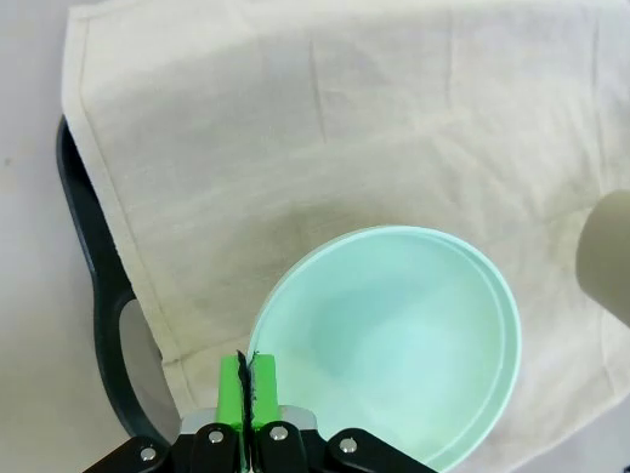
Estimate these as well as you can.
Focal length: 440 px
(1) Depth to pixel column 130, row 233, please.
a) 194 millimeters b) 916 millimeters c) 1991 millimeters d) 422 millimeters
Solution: a)
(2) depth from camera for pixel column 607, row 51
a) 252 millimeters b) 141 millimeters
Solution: a)
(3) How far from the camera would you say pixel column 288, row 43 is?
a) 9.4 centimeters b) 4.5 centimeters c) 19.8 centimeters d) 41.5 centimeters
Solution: c)
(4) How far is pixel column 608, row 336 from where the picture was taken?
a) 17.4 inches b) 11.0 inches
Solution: b)
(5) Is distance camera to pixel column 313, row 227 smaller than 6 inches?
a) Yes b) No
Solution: b)
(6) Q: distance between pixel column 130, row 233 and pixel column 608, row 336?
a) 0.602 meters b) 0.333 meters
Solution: b)
